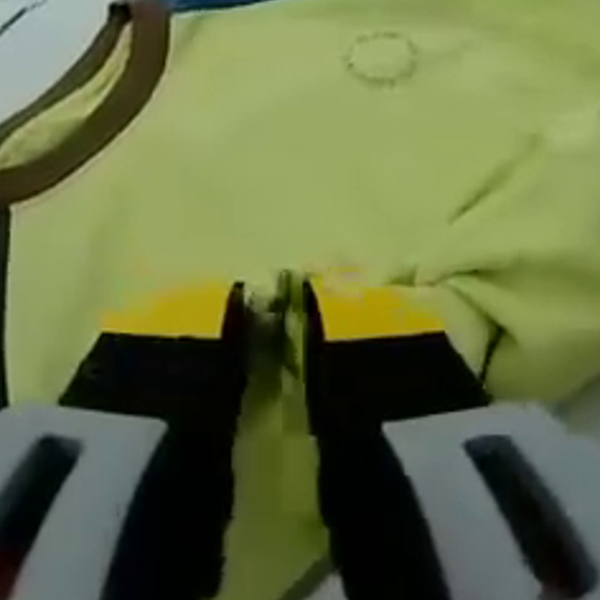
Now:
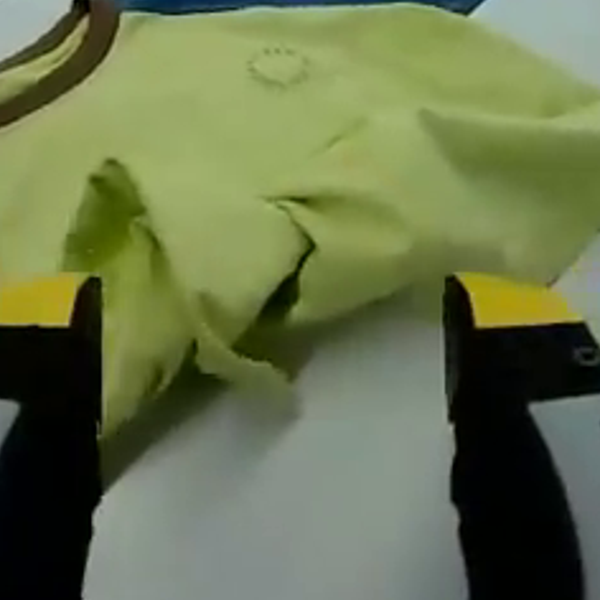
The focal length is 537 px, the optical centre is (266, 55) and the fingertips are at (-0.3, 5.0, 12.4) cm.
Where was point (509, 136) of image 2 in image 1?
out of view
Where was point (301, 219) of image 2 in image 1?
[479, 299]
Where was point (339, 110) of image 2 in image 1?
[470, 106]
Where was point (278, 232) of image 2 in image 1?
[453, 321]
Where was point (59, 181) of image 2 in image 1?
[135, 251]
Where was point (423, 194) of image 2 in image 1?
out of view
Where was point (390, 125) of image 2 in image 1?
[571, 139]
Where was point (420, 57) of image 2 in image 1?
[553, 20]
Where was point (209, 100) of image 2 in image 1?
[305, 113]
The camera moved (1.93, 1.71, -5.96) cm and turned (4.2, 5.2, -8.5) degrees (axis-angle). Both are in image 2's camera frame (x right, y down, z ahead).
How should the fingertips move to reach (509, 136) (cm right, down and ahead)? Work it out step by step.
Match in image 1: out of view, so can't triangulate
Estimated depth: about 19.0 cm
Right of the camera: about 9.4 cm
Down from the camera: about 3.1 cm
Offset = (right, down, depth) - fingertips = (9.4, 3.1, 19.0) - (-0.3, 5.0, 12.4) = (9.7, -1.9, 6.6) cm
Is that point where the fingertips would close? no
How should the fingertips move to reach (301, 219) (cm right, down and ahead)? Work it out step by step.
Match in image 1: (479, 299)
Lens distortion: too large to triangulate
Estimated depth: about 16.3 cm
Right of the camera: about 1.1 cm
Down from the camera: about 5.2 cm
Offset = (right, down, depth) - fingertips = (1.1, 5.2, 16.3) - (-0.3, 5.0, 12.4) = (1.4, 0.2, 3.9) cm
Is that point where the fingertips would close? no
